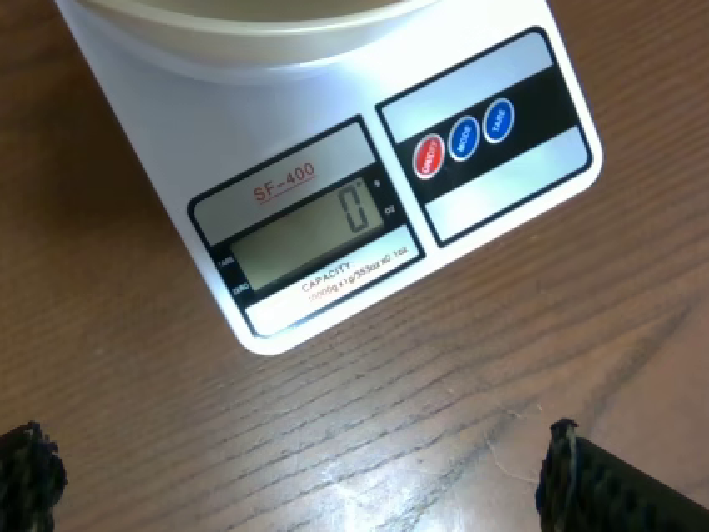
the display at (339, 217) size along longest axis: 5.2 centimetres
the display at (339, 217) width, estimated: 1.8 centimetres
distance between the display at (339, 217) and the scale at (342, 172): 1.6 centimetres
